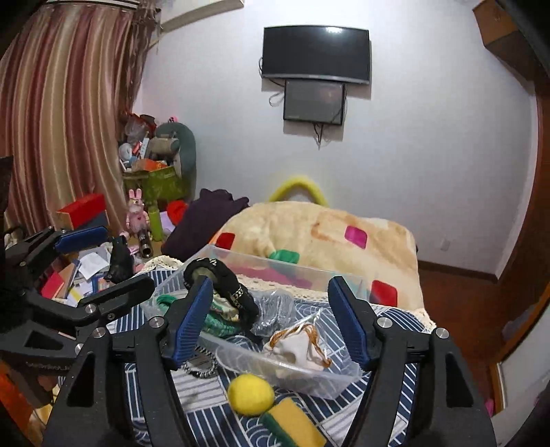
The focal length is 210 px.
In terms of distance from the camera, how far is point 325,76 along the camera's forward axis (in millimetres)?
1075

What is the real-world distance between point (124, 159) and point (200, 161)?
71.2 cm

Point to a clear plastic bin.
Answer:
(340,382)

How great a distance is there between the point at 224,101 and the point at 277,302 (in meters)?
1.61

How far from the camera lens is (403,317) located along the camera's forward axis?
0.26 m

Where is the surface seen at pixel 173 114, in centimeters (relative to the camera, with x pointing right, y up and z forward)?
(-85.5, 102.3, 158.3)

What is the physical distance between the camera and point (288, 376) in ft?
0.56

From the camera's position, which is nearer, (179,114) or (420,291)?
(420,291)

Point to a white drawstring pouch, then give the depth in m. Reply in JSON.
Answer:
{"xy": [296, 346], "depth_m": 0.182}

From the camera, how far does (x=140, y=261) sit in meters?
0.80

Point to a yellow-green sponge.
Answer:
(292, 426)

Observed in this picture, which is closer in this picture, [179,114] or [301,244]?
[301,244]

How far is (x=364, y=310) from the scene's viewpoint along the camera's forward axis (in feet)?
0.28

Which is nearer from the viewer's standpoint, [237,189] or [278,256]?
[278,256]

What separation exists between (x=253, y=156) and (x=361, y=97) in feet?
2.99

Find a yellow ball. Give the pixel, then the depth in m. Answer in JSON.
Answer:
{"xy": [251, 394], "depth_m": 0.161}

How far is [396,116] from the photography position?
1086 millimetres

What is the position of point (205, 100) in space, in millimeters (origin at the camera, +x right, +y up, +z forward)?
(-512, 1037, 1453)

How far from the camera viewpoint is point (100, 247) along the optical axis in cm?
78.6

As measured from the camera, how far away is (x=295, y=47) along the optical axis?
1.03m

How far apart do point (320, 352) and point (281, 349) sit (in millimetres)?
39
